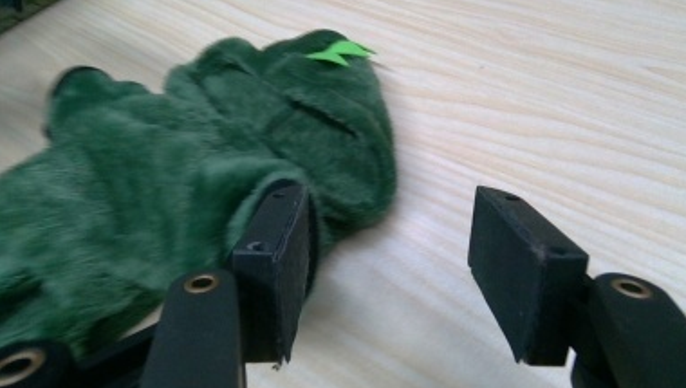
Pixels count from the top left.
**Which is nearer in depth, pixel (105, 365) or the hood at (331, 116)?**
pixel (105, 365)

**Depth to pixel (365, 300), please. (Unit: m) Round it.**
About 0.16 metres.

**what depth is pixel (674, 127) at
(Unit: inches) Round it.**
Pixel (674, 127) sits about 7 inches away.

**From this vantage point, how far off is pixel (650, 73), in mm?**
Around 208 millimetres.

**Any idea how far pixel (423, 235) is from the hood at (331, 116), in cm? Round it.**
It's about 7 centimetres.

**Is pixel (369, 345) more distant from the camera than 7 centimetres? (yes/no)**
yes

